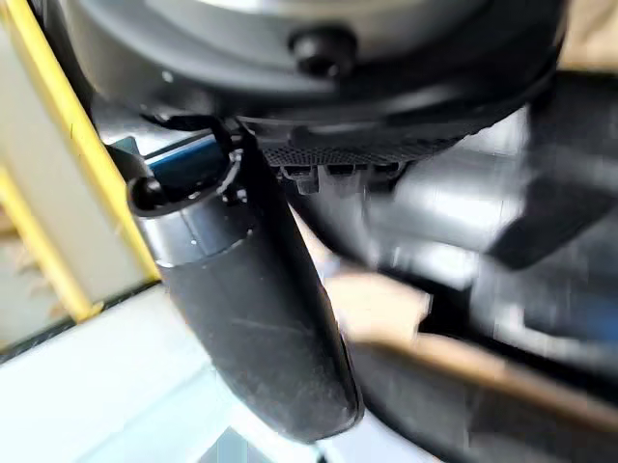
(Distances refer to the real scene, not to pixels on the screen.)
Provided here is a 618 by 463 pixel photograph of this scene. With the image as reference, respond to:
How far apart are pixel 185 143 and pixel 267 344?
0.143 ft

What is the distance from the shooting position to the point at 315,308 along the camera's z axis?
6.6 cm

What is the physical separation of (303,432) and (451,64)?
0.083 metres

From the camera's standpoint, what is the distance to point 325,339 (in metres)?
0.068

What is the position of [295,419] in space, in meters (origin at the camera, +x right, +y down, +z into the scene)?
(-0.003, 0.043, 0.070)

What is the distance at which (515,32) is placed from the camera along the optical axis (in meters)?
0.043

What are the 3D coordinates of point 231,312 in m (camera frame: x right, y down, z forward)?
(-0.015, 0.014, 0.058)

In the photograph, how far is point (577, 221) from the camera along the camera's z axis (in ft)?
0.447

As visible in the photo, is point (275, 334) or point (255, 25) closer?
point (255, 25)

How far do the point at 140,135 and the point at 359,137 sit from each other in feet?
0.139

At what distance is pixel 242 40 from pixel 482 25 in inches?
1.37

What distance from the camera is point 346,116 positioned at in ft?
0.169

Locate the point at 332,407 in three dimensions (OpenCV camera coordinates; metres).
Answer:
(0.006, 0.041, 0.072)

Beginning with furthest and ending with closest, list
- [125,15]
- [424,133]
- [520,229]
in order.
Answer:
1. [520,229]
2. [424,133]
3. [125,15]

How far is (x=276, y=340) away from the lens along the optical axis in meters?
0.062

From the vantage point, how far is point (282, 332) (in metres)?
0.061

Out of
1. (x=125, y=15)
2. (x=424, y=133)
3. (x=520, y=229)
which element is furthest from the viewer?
(x=520, y=229)

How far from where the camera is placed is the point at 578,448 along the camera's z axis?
16.8cm

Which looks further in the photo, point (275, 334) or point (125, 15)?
point (275, 334)

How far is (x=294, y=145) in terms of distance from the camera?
0.067 metres

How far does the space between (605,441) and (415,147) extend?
218 mm

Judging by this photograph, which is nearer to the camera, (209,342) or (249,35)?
(249,35)

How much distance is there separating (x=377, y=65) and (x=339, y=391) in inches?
2.77
